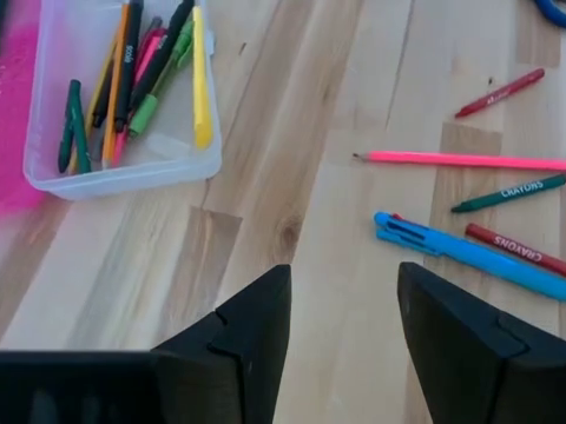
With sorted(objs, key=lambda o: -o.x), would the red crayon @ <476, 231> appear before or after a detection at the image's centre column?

Before.

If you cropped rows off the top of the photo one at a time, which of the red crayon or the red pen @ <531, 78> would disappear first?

The red pen.

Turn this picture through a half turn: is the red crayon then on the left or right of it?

Left.

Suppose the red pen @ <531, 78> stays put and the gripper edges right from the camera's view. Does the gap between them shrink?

Yes.

